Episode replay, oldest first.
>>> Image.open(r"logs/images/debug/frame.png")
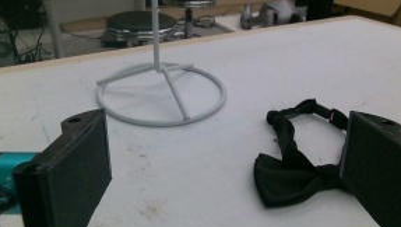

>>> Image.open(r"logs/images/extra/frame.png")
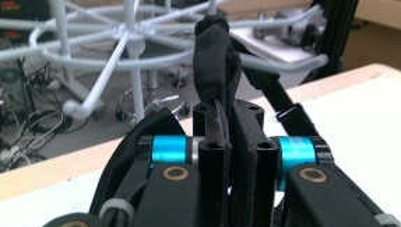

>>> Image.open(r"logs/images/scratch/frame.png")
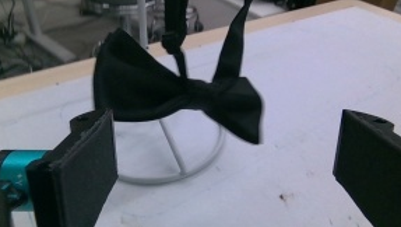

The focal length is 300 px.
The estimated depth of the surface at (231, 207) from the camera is 0.2 metres.
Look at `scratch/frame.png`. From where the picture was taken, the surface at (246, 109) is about 0.2 metres away.
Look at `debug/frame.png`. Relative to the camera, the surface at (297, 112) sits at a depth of 0.3 metres.
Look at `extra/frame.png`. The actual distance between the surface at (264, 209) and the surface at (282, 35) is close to 2.6 metres.
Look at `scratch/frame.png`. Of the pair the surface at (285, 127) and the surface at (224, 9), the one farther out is the surface at (224, 9).
